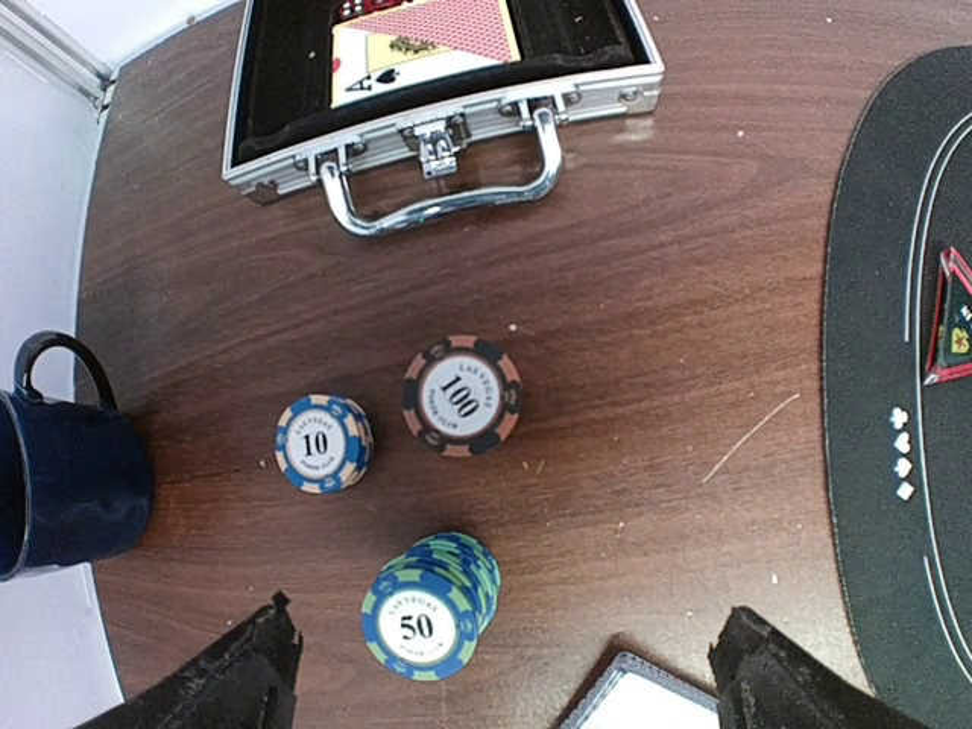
The gap between the jaw tips and the card deck is about 11.5 cm.
The sideways and vertical offset from the gripper's axis to the open case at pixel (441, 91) is 2.7 cm to the left and 11.8 cm up.
The left-right offset of the blue mug with respect to the end effector is 19.1 cm to the left.
The fingertips would draw even with the blue mug after a forward move of 6.7 cm.
